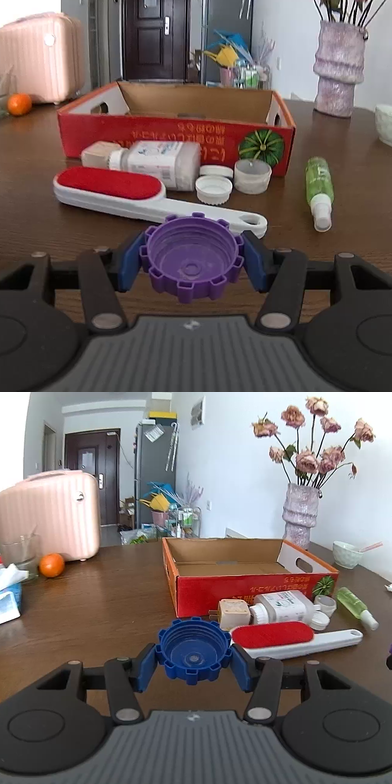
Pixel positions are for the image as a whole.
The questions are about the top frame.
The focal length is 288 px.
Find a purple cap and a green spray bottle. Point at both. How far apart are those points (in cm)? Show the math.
Purple cap: at (192, 258), depth ≈ 13.2 cm
Green spray bottle: at (319, 192), depth ≈ 29.0 cm
Offset across the image ≈ 13.9 cm
Depth offset = 29.0 - 13.2 = 15.8 cm
Distance = √(offset across the image² + depth offset²) = √(13.9² + 15.8²) = 21.0 cm
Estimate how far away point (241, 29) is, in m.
2.91
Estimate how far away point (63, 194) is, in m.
0.29
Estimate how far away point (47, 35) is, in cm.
59.0
